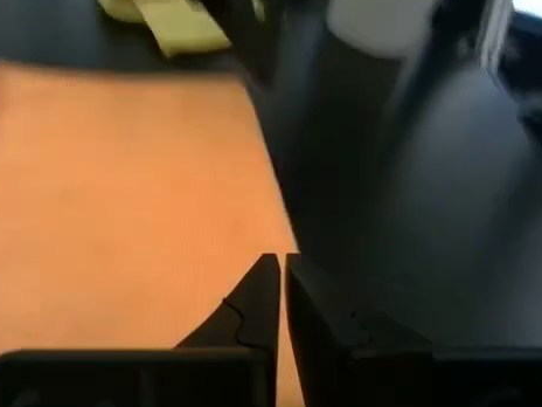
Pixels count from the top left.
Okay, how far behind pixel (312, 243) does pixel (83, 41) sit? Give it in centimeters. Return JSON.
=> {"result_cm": 6.8}
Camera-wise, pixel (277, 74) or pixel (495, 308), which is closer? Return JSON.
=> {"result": "pixel (495, 308)"}
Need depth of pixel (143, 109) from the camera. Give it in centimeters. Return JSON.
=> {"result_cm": 24.0}
